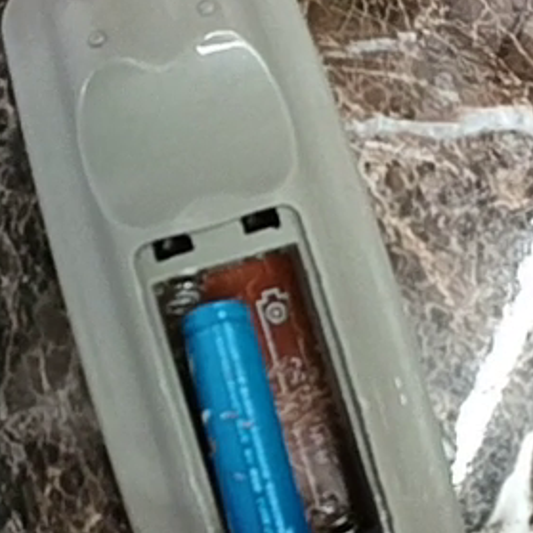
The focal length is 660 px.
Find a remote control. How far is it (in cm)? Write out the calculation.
Location: (205, 186)
Opposite edges: (84, 370), (395, 276)
Size in the image = √((395 − 84)² + (370 − 276)²) = 325 px
Physical size ≈ 4.6 cm
Depth = focal length × physical size ÷ size in the image = 660 × 4.6 ÷ 325 = 9.3 cm
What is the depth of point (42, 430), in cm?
11.0
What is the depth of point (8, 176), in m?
0.113
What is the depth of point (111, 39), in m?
0.093
